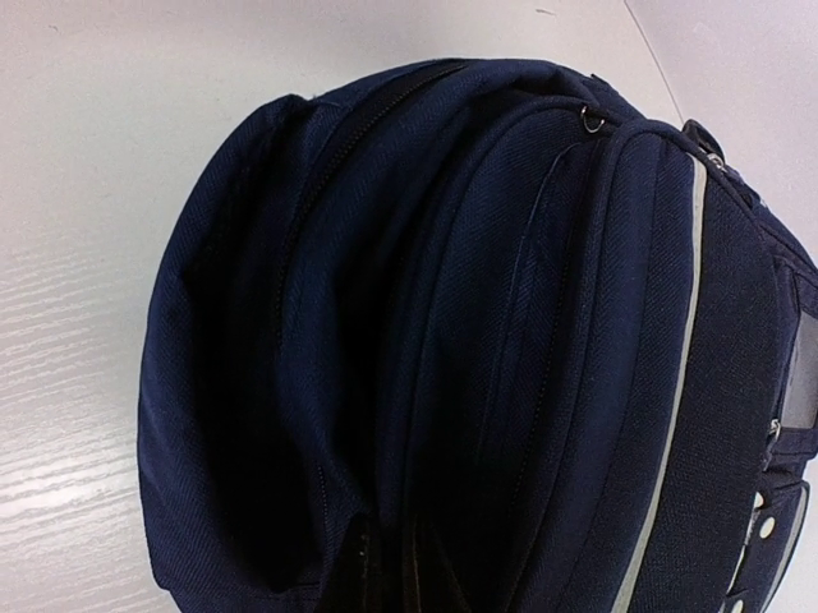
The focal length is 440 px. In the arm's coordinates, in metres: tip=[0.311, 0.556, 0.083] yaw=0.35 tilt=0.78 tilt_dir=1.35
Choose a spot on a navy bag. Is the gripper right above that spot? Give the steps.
Navy bag: pixel (481, 345)
Spot straight below the gripper: (309, 468)
Gap right in the picture ≈ 0.012 m
Gap up in the picture ≈ 0.044 m
Picture right, in the arm's axes = (cos(yaw), sin(yaw)) = (cos(0.35), sin(0.35)) = (0.939, 0.343)
Picture up, in the arm's axes = (-sin(yaw), cos(yaw)) = (-0.343, 0.939)
Move = gap right × picture right + gap up × picture up = 0.012 × (0.939, 0.343) + 0.044 × (-0.343, 0.939) = (-0.004, 0.045) m
Target = tip + move = (0.311, 0.556) + (-0.004, 0.045) = (0.307, 0.601) m
Distance to move = √((-0.004)² + 0.045²) = 0.045 m
Lined up (within 0.02 m)? 0.045 ≥ 0.02, so no
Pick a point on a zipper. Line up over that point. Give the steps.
Zipper: pixel (410, 86)
Spot straight below the gripper: (309, 468)
Gap right in the picture ≈ -0.002 m
Gap up in the picture ≈ 0.111 m
Picture right, in the arm's axes = (cos(yaw), sin(yaw)) = (cos(0.35), sin(0.35)) = (0.939, 0.343)
Picture up, in the arm's axes = (-sin(yaw), cos(yaw)) = (-0.343, 0.939)
Move = gap right × picture right + gap up × picture up = -0.002 × (0.939, 0.343) + 0.111 × (-0.343, 0.939) = (-0.040, 0.104) m
Target = tip + move = (0.311, 0.556) + (-0.040, 0.104) = (0.271, 0.660) m
Distance to move = √((-0.040)² + 0.104²) = 0.111 m
Lined up before moving (within 0.02 m)? 0.111 ≥ 0.02, so no
